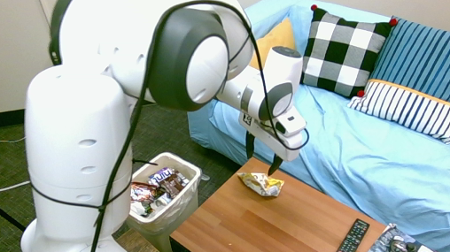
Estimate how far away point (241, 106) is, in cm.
75.6
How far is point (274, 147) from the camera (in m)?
0.900
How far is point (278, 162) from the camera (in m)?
0.939
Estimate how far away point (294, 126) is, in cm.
82.8
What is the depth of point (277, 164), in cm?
95.0
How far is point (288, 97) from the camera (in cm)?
75.7
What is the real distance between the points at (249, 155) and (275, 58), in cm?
33.5
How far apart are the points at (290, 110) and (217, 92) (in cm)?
19.5
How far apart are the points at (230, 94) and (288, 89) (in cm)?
12.3
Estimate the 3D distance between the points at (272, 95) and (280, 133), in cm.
14.9
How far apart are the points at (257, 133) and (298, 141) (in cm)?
12.7
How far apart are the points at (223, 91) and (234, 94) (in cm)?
2.8
